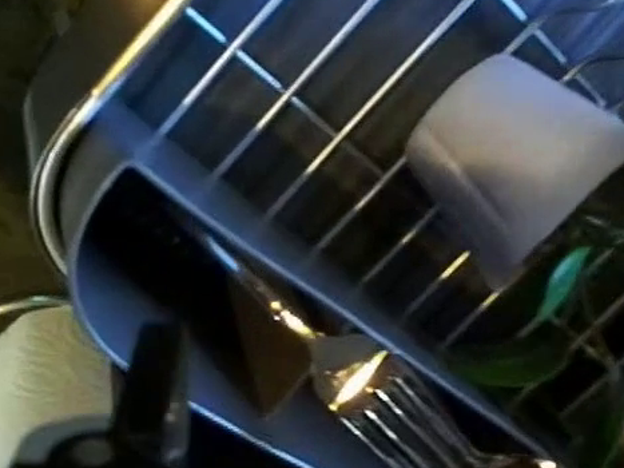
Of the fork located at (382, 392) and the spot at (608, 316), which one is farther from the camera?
spot at (608, 316)
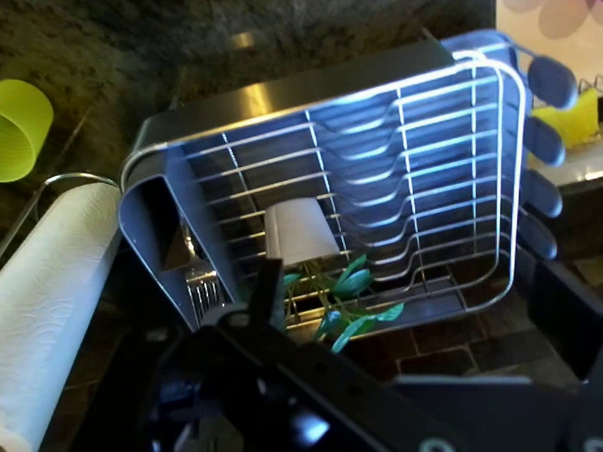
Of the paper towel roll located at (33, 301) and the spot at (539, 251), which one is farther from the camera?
spot at (539, 251)
